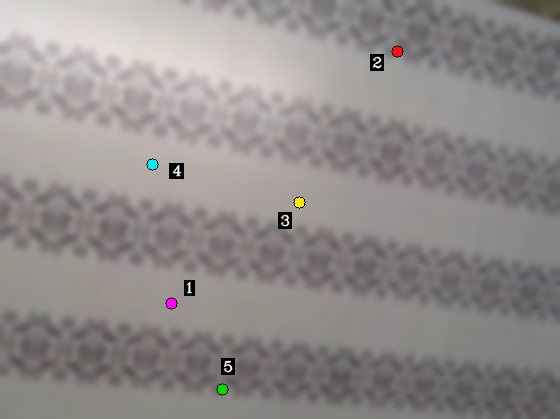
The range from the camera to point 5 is 31.0 inches.
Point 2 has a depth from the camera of 32.0 inches.
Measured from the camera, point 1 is 29.5 inches away.
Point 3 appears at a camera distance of 31.2 inches.
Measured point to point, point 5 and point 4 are 10.5 inches apart.
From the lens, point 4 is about 28.4 inches away.
